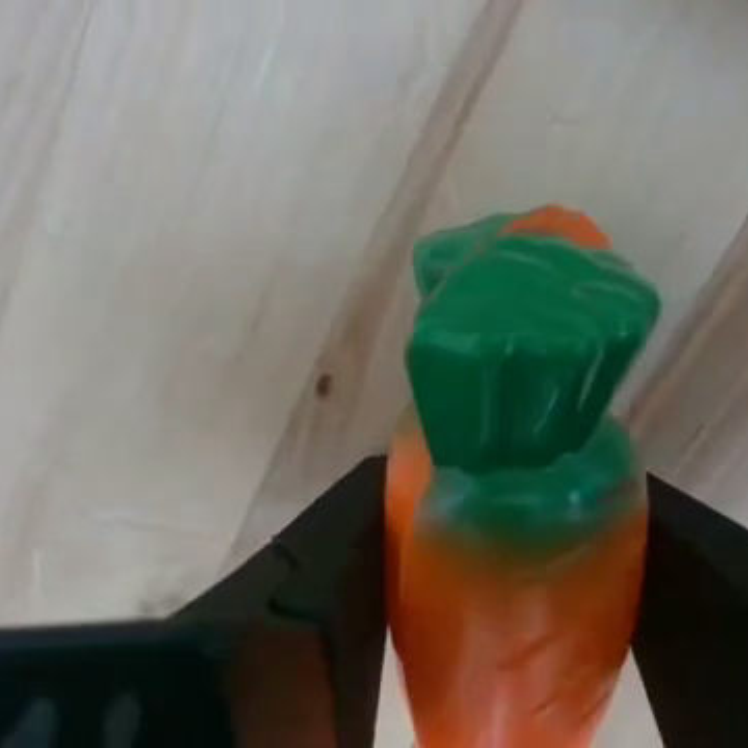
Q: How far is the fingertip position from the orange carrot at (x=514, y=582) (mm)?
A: approx 41 millimetres
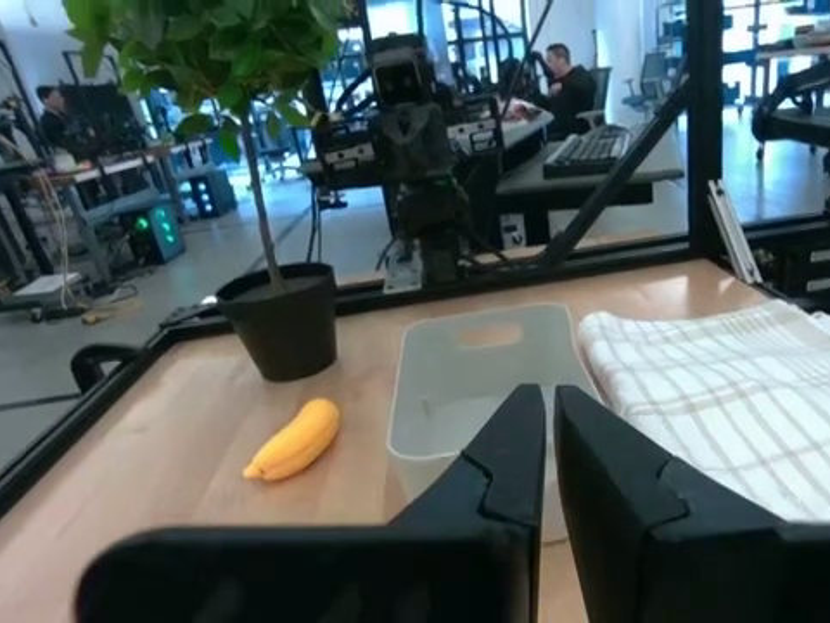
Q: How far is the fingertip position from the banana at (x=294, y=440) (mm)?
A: approx 374 millimetres
